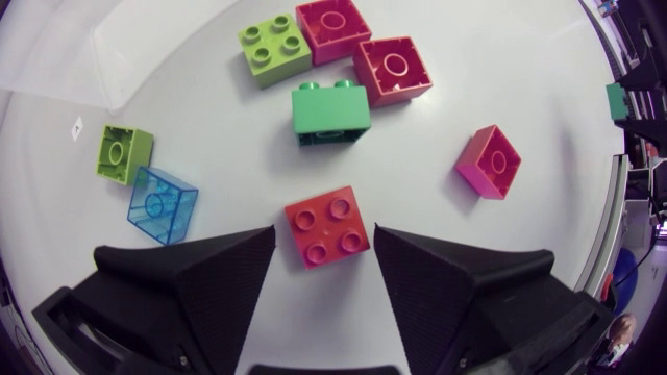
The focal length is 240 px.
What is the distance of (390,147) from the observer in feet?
0.417

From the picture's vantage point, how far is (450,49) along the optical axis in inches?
5.30

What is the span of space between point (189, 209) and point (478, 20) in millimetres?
257

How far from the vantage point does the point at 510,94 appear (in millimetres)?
137

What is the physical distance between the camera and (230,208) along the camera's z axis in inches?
4.71

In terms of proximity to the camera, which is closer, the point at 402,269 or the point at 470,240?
the point at 402,269

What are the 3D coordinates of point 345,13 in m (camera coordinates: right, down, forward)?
(0.012, -0.089, 0.112)

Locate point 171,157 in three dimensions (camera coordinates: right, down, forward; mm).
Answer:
(-90, -7, 119)

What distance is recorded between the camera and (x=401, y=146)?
12.8 cm

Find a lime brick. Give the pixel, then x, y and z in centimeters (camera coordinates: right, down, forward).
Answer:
(276, 47), at (-2.4, -6.2, 10.7)

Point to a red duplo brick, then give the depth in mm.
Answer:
(328, 226), 103 mm

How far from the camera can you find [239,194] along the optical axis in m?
0.120

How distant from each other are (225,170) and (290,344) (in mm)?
113

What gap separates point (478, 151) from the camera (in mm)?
111

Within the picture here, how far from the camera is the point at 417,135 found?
0.129 m

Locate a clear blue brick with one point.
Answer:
[163,203]

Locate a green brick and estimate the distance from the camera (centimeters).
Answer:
(330,108), 9.4 centimeters

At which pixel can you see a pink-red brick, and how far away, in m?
(489, 160), 0.112 m

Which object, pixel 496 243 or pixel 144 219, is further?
pixel 496 243

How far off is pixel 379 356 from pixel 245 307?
11.1 cm

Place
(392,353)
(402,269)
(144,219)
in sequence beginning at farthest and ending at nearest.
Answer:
(392,353) > (144,219) > (402,269)

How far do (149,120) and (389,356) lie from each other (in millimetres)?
223
